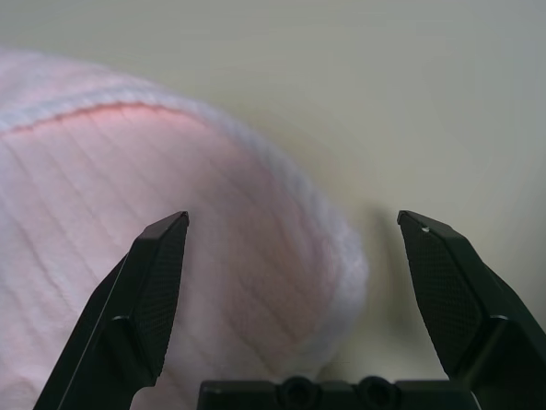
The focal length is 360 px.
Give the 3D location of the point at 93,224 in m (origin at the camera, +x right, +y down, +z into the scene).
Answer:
(-0.080, 0.009, 0.158)

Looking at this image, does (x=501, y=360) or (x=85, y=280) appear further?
(x=85, y=280)

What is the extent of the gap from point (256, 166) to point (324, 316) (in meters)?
0.068

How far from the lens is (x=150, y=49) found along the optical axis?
0.187 metres

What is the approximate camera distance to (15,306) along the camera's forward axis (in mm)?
145

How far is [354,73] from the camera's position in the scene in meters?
0.169

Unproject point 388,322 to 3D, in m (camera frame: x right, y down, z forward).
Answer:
(0.043, 0.045, 0.138)

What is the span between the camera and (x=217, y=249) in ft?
0.493

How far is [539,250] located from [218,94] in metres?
0.148

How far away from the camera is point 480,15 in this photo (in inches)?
7.02

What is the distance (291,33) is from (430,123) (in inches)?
3.19

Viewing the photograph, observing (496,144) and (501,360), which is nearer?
(501,360)

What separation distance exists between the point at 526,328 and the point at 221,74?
0.156m

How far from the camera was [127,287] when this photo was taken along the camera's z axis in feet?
0.280

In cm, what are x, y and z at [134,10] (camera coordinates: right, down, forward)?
(-7.7, -10.8, 19.7)

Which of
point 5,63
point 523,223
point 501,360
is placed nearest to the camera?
point 501,360

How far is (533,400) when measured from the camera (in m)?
0.070

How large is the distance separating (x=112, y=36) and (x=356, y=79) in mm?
132

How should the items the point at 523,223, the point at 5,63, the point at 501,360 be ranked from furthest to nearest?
the point at 5,63 > the point at 523,223 > the point at 501,360

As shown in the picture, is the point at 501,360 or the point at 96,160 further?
the point at 96,160

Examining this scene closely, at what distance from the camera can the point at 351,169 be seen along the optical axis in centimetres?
15.3

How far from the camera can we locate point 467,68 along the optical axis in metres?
0.167

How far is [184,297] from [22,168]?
4.13 inches
